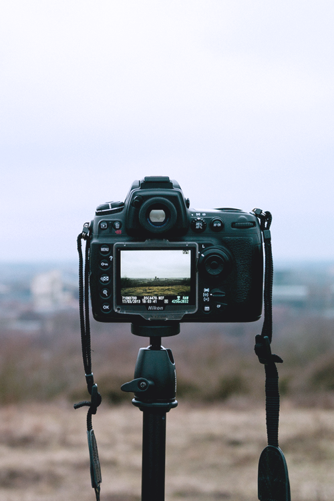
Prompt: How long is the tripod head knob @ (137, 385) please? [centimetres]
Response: 2.8 centimetres

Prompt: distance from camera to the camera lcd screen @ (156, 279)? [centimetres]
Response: 65.7 centimetres

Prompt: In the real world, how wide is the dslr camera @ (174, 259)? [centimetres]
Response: 14.7 centimetres

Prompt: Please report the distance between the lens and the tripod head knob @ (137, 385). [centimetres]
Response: 66.5 centimetres

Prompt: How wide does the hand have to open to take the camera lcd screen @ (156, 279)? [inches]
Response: 2.6 inches

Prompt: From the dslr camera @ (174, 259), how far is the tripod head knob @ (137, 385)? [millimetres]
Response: 112 millimetres

